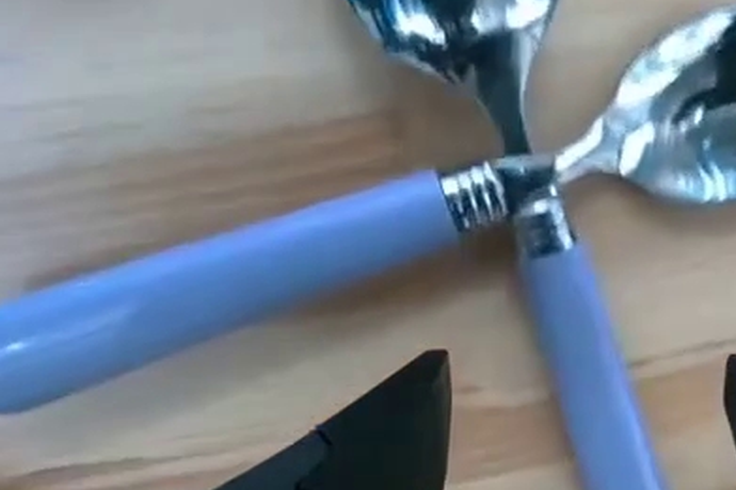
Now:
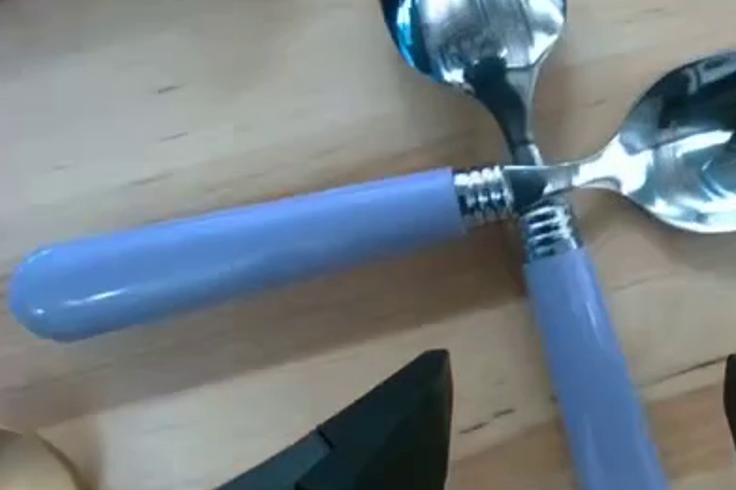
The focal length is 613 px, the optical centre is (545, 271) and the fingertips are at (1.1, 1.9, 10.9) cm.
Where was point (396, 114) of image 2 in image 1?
[336, 72]
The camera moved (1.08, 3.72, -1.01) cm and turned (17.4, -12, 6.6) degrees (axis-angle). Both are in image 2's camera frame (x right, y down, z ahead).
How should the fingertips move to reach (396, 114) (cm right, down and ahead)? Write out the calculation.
In image 1: (336, 72)
Lens distortion: small
Without the rotation = (336, 72) rotated by (-17.4, 12, -6.6) degrees = (469, 285)
Disparity in y = 285 - 114 = 171 px
Pixels from centre = 285 - 271 = 14 px
Depth = (focal length * move down - pixels from centre * move ahead) / disparity = (613 * 3.72 - 14 * (-1.01)) / 171 = (2280.36 - (-14.14)) / 171 = 2294.5 / 171 = 13.4 cm
Right of the camera = (x - centre x) * depth / focal length = (396 - 545) * 13.4 / 613 = -3.3 cm
Down from the camera = (y - centre y) * depth / focal length = (114 - 271) * 13.4 / 613 = -3.4 cm
From the fingertips = (right, down, depth) - fingertips = (-3.3, -3.4, 13.4) - (1.1, 1.9, 10.9) = (-4.4, -5.3, 2.5) cm
Between the fingers? no
